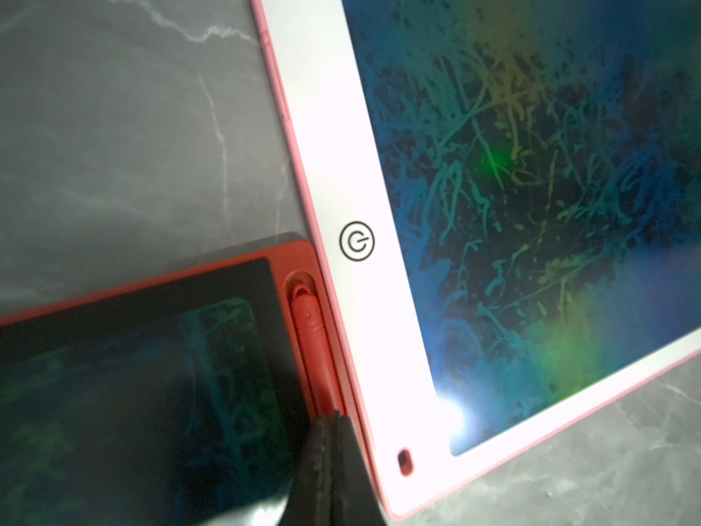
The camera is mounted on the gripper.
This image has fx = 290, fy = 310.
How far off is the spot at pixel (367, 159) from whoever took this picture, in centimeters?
The depth is 10.2 cm.
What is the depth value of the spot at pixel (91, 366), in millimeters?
Maybe 80 mm.
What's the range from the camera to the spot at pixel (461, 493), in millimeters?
118 mm.
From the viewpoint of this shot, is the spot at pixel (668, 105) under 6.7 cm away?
no
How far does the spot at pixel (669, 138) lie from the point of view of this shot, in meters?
Approximately 0.144 m.
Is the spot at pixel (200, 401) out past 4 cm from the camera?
yes
